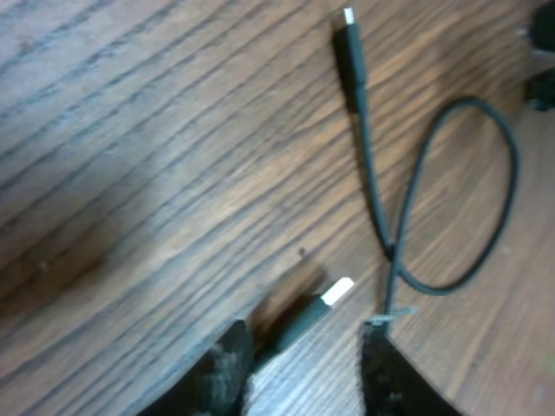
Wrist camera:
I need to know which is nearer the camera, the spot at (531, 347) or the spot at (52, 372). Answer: The spot at (52, 372).
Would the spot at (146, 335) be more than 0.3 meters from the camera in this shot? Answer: Nope.
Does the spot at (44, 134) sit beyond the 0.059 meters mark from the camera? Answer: Yep.
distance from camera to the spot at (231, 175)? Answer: Approximately 0.137 meters.
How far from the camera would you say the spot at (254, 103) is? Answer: Approximately 0.140 meters.
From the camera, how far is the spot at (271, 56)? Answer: Approximately 0.142 meters.
